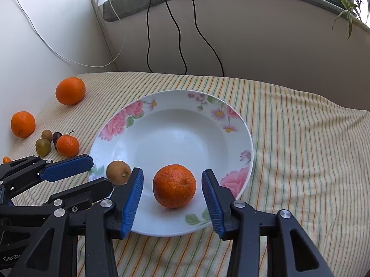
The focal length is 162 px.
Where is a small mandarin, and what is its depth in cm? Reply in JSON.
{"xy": [174, 186], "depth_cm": 11.3}
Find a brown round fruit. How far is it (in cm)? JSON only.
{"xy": [118, 172], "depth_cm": 14.6}
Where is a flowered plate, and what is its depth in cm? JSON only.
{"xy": [236, 134], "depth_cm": 15.3}
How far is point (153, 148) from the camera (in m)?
0.19
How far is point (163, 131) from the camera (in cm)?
19.9
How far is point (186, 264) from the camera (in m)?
0.10
